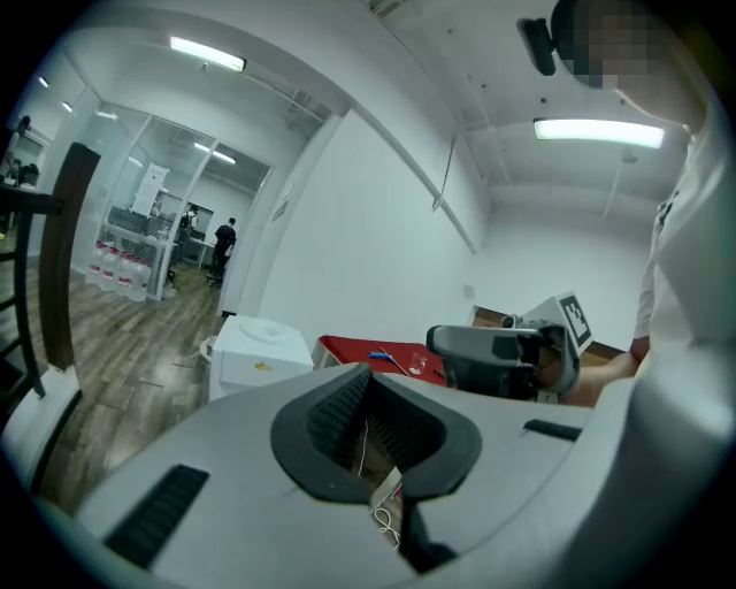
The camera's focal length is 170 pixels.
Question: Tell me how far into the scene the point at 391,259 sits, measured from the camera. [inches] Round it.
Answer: Roughly 49 inches.

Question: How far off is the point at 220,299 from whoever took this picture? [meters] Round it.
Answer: Roughly 2.11 meters.

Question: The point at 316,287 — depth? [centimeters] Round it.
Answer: Roughly 95 centimeters.

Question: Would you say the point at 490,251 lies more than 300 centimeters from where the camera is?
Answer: No.

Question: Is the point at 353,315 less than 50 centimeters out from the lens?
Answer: No.

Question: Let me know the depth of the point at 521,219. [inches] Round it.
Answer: Roughly 78 inches.

